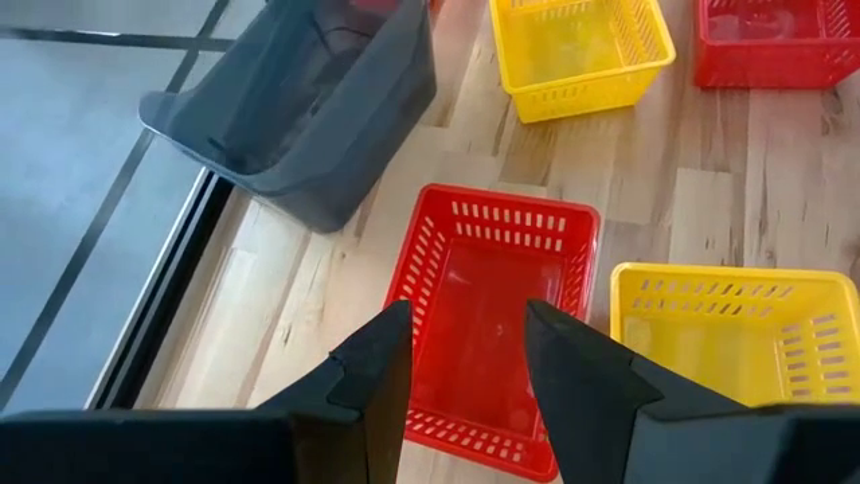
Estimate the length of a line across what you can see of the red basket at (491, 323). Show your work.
Physical size ≈ 15.5 cm
Edges: (459, 457), (506, 193)
Size in the image = √((506 - 459)² + (457 - 193)²) = 268 px
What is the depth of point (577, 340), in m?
0.081
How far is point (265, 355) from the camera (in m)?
0.325
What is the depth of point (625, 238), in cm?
30.2
